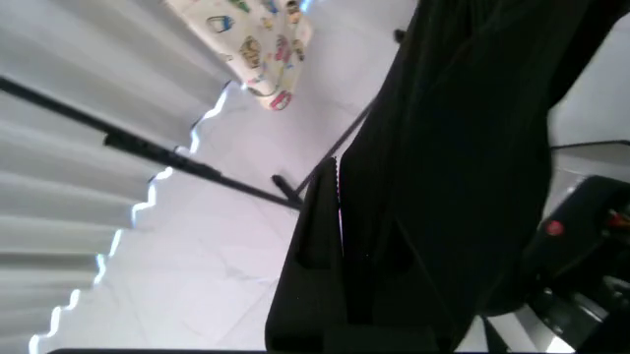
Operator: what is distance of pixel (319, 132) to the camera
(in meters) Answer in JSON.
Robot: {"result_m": 1.220}
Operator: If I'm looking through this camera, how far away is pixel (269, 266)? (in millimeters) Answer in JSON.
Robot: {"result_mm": 1147}
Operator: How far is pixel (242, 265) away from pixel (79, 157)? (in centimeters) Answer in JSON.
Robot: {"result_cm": 75.0}
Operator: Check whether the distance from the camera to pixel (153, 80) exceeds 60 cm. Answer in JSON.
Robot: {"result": true}
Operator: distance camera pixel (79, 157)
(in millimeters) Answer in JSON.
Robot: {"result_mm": 1201}
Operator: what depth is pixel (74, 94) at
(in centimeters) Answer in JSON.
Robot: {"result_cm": 105.6}
